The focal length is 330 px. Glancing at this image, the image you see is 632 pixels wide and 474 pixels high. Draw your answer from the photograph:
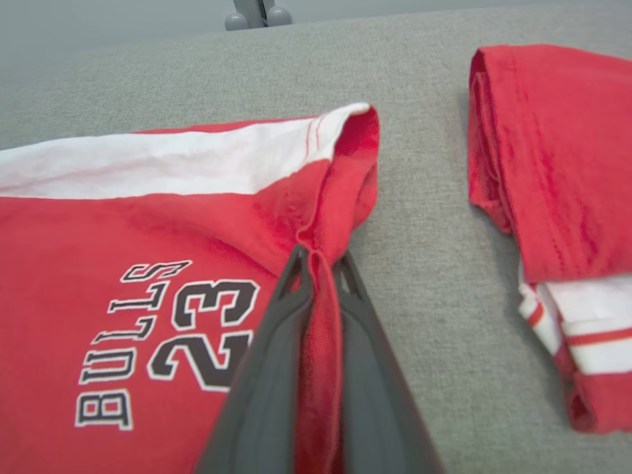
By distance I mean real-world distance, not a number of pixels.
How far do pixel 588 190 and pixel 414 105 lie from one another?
0.336 feet

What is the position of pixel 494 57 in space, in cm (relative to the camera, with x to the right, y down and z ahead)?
(8.5, -8.6, 14.8)

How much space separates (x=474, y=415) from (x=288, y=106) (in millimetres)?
181

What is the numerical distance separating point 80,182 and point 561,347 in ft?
0.714

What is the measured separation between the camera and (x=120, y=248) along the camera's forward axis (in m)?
0.140

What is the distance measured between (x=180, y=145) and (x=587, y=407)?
18.4cm

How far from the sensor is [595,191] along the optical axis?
11.4 centimetres

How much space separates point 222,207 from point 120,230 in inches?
2.05

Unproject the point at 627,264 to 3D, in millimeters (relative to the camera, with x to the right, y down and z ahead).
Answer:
(105, 10, 103)

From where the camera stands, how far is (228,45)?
25.4 centimetres

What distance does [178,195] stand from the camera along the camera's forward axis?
14.4 cm

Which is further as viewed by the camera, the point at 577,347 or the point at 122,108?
the point at 122,108

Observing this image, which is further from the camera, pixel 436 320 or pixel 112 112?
pixel 112 112

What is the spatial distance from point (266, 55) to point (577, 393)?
0.261 meters

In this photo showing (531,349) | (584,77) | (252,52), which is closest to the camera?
(531,349)

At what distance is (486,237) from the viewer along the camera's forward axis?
0.456ft

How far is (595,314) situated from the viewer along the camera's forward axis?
0.347ft

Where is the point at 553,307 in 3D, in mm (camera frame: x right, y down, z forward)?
(83, 25, 109)

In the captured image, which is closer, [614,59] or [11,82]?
[614,59]

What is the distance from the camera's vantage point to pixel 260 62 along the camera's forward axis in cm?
23.0

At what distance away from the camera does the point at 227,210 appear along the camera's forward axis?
13.2cm

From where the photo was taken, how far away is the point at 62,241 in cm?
14.6

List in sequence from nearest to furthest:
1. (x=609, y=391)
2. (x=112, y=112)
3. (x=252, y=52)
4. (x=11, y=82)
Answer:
1. (x=609, y=391)
2. (x=112, y=112)
3. (x=252, y=52)
4. (x=11, y=82)
